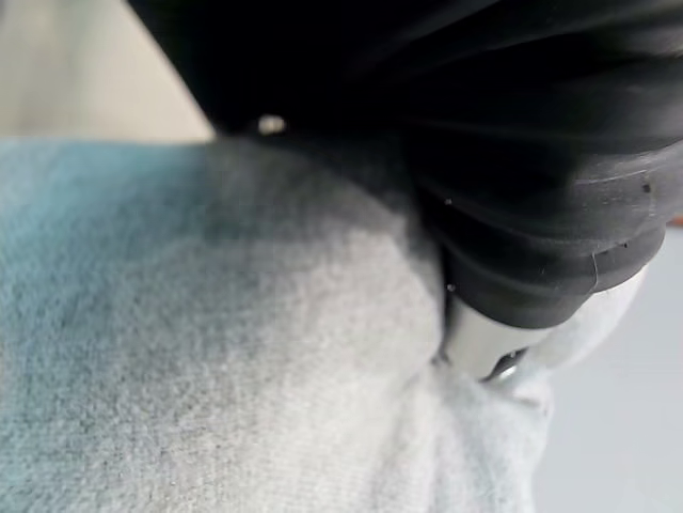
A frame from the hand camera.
Say how far pixel x=133, y=333 is from pixel x=159, y=245.
Options: 4 millimeters | 20 millimeters | 9 millimeters
20 millimeters
What's the depth to pixel x=30, y=184?
Options: 38 millimeters | 73 millimeters
73 millimeters
So how far away from us is pixel x=133, y=333 in this picture?
Options: 68 millimeters | 34 millimeters | 136 millimeters | 17 millimeters
68 millimeters
Compute the depth of pixel x=147, y=188 in camera coordinates.
Options: 75 millimeters | 31 millimeters | 49 millimeters
75 millimeters
what is distance of pixel x=153, y=268 to the camera
Options: 288 millimeters | 145 millimeters | 73 millimeters
73 millimeters
For this image, determine the depth of pixel x=263, y=173.
Options: 38 millimeters | 79 millimeters
79 millimeters
Pixel x=159, y=245: less than 170 millimeters from camera?
Options: Yes | No
Yes
